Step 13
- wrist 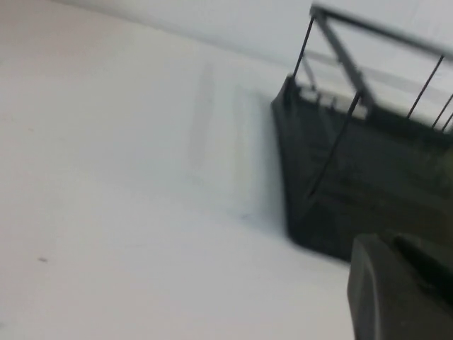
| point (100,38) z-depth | 71.1 centimeters |
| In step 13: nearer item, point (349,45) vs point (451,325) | point (451,325) |
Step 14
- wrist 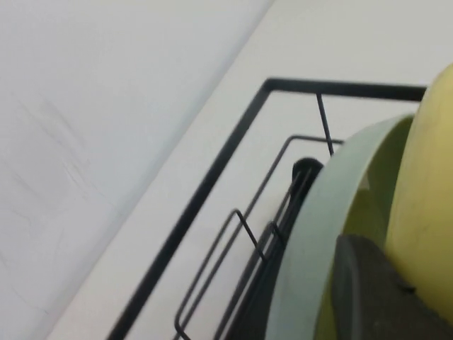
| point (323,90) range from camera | 48.7 centimeters |
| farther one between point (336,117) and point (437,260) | point (336,117) |
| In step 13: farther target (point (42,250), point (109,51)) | point (109,51) |
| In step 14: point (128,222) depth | 49.7 centimeters |
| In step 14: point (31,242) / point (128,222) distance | 11.6 centimeters |
